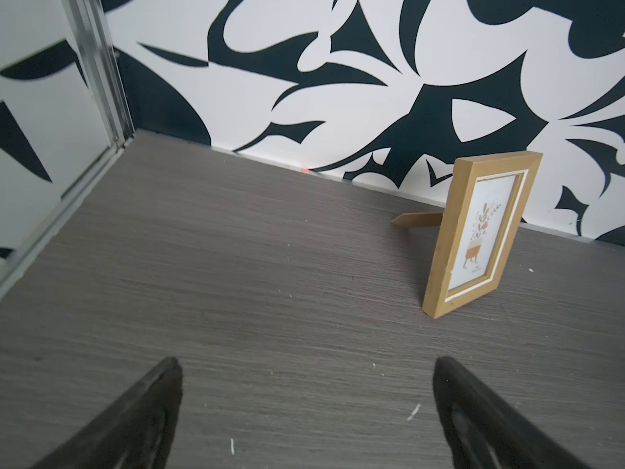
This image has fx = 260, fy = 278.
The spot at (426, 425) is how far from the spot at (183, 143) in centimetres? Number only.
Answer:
49.8
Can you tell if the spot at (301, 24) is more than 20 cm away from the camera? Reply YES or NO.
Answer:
YES
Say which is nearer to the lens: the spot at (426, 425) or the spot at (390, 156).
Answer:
spot at (426, 425)
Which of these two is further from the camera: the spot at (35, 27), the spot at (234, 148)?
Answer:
spot at (234, 148)
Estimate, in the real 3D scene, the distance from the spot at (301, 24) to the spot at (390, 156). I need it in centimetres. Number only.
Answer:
25.0
